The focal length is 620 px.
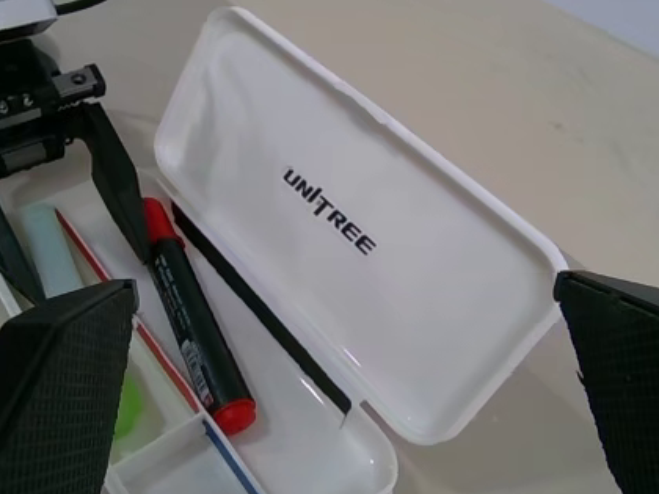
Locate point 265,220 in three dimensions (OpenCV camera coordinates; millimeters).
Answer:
(-28, -12, 270)

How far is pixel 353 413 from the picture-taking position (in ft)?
0.79

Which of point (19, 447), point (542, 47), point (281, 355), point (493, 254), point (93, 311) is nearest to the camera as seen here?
point (19, 447)

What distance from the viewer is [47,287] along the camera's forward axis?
250mm

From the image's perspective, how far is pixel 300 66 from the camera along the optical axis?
25.8cm

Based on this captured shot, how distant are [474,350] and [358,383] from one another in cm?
4.7

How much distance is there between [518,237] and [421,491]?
0.332 feet

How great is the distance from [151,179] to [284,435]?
149 millimetres

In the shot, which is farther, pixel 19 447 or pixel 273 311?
pixel 273 311

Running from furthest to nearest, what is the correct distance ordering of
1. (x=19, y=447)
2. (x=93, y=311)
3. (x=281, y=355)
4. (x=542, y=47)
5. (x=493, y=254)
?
(x=542, y=47)
(x=281, y=355)
(x=493, y=254)
(x=93, y=311)
(x=19, y=447)

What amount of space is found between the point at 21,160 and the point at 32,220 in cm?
2.6

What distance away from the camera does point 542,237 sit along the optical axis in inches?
8.18

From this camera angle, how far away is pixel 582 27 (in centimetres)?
58.1

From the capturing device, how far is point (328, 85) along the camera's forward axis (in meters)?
0.25

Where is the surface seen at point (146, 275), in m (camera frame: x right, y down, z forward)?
(-0.082, 0.013, 0.273)

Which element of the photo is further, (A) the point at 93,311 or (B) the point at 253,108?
(B) the point at 253,108

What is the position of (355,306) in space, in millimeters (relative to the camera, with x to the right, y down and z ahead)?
(10, 24, 248)

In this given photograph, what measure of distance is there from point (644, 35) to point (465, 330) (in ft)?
1.68

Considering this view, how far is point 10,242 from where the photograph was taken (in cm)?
24.0

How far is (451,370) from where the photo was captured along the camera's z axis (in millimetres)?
227

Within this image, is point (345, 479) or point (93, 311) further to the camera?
point (345, 479)

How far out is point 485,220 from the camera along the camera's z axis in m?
0.22

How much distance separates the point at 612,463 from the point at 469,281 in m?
0.14
